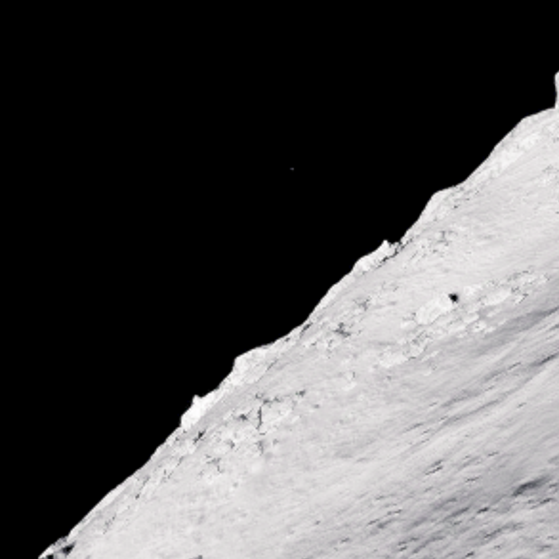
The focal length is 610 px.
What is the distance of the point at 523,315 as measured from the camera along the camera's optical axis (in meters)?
30.5

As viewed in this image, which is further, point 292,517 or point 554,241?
point 554,241

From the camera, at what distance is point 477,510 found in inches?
650

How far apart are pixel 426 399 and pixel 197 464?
62.5ft

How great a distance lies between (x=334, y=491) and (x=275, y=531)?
3.24 meters

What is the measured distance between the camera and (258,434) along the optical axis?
129 feet

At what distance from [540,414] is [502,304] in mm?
16086

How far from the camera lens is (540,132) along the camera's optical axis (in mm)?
60732

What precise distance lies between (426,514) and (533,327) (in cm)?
1264

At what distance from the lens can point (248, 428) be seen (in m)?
40.2

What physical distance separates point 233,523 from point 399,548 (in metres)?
15.5

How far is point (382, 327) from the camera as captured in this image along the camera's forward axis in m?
42.0

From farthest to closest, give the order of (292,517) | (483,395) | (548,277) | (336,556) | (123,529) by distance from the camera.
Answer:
1. (123,529)
2. (548,277)
3. (292,517)
4. (483,395)
5. (336,556)

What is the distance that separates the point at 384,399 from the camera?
32622 millimetres

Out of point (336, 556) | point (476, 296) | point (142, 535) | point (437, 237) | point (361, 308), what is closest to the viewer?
point (336, 556)

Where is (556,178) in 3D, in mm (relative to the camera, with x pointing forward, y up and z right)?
(47304, 8235, 22526)

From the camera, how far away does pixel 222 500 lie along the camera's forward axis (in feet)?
116

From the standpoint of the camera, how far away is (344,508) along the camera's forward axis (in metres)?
25.6

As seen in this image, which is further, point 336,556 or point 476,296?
point 476,296

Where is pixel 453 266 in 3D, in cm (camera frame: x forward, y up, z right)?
(4470, 115, 1296)

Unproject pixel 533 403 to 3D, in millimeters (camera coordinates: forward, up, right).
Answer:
(20133, -3892, 8288)

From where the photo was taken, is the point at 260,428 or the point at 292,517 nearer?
the point at 292,517

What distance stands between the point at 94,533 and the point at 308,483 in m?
23.3
